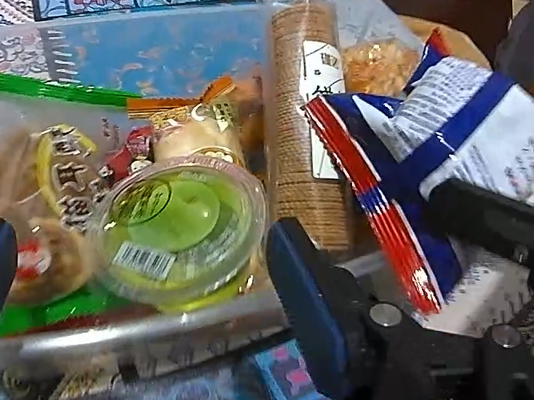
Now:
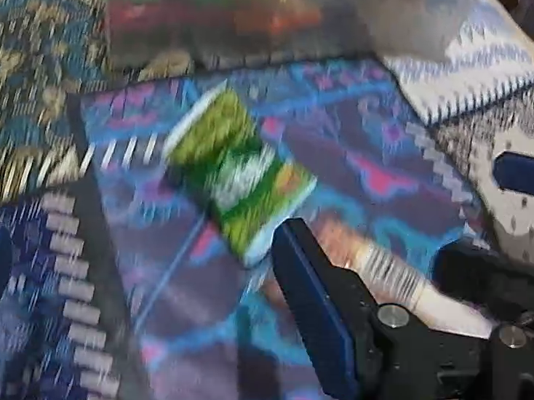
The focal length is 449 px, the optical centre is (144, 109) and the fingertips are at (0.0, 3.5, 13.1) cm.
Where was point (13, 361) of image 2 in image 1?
out of view
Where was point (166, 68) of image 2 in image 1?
[85, 382]
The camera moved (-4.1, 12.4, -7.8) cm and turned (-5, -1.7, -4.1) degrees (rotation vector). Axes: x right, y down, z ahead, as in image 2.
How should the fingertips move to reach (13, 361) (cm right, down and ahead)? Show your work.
Same point in image 1: out of view, so can't triangulate
Estimated depth ≈ 15.4 cm
Right of the camera ≈ -5.3 cm
Down from the camera ≈ 10.1 cm
From the fingertips = (right, down, depth) - fingertips = (-5.3, 10.1, 15.4) - (0.0, 3.5, 13.1) = (-5.3, 6.6, 2.3) cm
Would the fingertips close on that exact spot? no
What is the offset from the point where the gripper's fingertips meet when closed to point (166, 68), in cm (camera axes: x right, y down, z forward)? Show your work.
Same point in image 1: (85, 382)
Lens distortion: too large to triangulate
Estimated depth ≈ 25.4 cm
Right of the camera = (x - centre x) · depth / focal length = (166 - 144) · 25.4 / 449 = 1.2 cm
Down from the camera = (y - centre y) · depth / focal length = (68 - 109) · 25.4 / 449 = -2.3 cm
From the fingertips = (right, down, depth) - fingertips = (1.2, -2.3, 25.4) - (0.0, 3.5, 13.1) = (1.2, -5.8, 12.3) cm
Would the fingertips close on that exact spot? no
